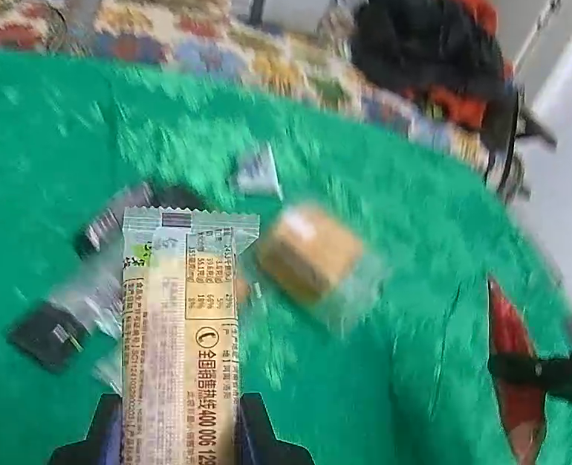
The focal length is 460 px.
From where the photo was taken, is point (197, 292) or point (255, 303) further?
point (255, 303)

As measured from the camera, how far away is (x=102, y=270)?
11.91 inches

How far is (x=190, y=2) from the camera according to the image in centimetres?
111.2

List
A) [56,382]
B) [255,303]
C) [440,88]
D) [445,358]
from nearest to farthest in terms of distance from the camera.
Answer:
[56,382], [255,303], [445,358], [440,88]

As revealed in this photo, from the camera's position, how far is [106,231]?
0.325 meters

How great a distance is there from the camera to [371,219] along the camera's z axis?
543 millimetres

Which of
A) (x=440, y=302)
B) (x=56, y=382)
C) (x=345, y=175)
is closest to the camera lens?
(x=56, y=382)

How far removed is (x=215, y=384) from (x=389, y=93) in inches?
51.98

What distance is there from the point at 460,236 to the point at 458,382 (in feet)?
0.910

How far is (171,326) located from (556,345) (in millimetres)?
632

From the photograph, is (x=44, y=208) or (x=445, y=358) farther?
(x=445, y=358)

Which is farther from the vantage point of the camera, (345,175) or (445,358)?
(345,175)

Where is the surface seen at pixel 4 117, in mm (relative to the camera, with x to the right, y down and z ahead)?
(-284, -130, 402)

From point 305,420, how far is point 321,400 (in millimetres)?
23

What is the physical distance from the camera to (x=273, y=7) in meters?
1.284

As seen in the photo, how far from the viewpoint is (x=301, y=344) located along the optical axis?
35.2 centimetres

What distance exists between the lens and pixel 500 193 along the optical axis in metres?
1.404

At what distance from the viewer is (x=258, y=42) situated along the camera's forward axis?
115.2cm

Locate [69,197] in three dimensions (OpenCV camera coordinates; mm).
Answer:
(-182, -33, 360)

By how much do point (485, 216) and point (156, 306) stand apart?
738 mm

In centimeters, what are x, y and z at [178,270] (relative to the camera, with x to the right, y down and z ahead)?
(-2.9, 1.0, 12.3)

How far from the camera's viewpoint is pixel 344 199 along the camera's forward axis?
547 mm

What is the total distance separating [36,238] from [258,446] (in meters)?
0.293
